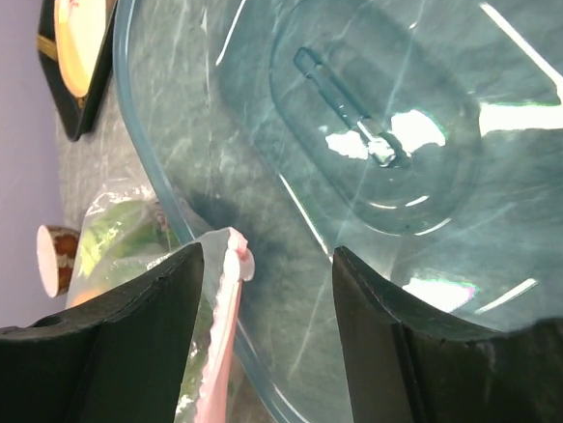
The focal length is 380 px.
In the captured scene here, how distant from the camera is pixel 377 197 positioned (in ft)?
0.786

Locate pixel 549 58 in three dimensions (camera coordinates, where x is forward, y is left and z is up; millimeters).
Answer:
(170, -121, 69)

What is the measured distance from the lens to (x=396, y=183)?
22.9 centimetres

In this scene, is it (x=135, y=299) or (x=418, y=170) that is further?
(x=418, y=170)

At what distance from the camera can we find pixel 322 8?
0.830ft

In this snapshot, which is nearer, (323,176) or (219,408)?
(219,408)

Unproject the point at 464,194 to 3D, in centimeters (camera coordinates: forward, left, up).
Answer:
(20.2, -9.8, 0.9)

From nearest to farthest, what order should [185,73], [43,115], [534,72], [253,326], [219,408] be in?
[534,72] < [219,408] < [253,326] < [185,73] < [43,115]

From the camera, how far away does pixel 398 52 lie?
0.719 feet

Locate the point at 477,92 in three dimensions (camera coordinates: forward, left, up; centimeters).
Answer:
(19.2, -10.0, 6.1)

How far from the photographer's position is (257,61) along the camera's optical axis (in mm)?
302

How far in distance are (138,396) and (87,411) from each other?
0.020m

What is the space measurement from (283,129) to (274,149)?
0.018m

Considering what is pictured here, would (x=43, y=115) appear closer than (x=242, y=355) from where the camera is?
No

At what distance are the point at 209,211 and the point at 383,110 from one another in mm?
205

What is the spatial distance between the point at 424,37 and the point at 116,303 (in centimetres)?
20.5

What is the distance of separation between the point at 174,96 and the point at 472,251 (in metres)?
0.322

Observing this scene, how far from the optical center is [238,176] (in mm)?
335

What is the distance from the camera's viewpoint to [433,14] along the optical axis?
0.666 feet

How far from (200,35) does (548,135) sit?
0.298 meters

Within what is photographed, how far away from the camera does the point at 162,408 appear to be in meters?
0.102

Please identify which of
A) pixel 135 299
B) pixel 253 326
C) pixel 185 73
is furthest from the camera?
pixel 185 73

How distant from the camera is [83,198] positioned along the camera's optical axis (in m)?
0.629
